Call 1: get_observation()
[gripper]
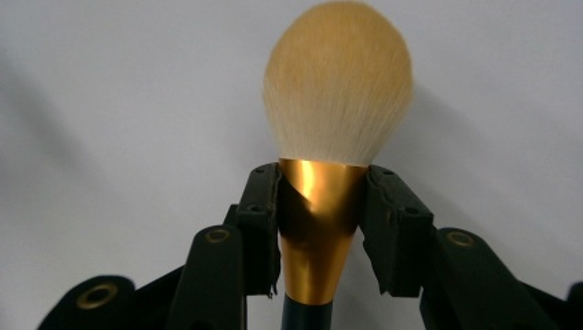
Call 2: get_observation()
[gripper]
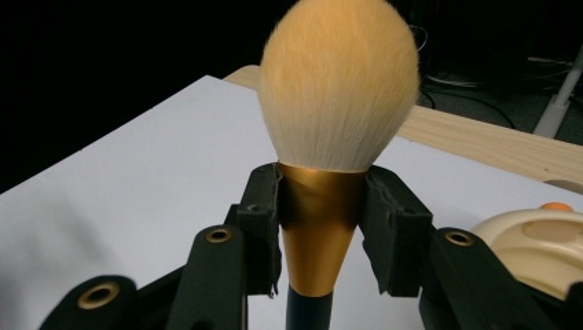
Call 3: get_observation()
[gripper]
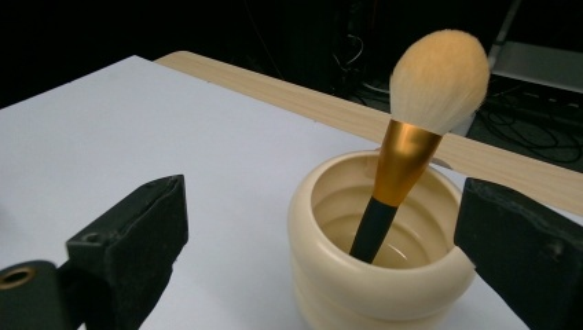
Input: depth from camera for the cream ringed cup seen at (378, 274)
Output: ~13.5 cm
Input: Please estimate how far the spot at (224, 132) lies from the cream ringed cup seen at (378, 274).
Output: ~28.1 cm
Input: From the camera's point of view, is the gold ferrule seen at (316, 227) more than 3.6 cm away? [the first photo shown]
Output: yes
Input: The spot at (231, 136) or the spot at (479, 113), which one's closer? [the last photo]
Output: the spot at (231, 136)
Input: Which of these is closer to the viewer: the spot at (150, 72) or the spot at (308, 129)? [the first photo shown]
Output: the spot at (308, 129)
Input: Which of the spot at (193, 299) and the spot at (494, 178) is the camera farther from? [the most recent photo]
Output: the spot at (494, 178)
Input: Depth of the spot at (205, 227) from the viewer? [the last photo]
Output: ~26.9 cm
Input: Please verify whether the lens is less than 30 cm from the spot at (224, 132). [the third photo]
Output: no
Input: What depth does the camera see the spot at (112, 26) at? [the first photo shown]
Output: ~20.4 cm
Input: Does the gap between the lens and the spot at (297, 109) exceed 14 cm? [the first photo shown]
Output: no
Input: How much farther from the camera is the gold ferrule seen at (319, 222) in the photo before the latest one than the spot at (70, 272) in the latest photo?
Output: 3.0 cm
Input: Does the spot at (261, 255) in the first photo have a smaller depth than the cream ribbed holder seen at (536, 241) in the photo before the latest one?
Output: yes
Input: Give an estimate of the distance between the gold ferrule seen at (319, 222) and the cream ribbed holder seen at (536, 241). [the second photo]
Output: ~15.0 cm
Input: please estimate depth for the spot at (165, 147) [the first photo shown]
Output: ~16.9 cm
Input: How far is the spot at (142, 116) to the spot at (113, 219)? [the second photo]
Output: ~22.1 cm
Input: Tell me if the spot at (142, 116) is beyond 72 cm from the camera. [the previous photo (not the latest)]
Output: no
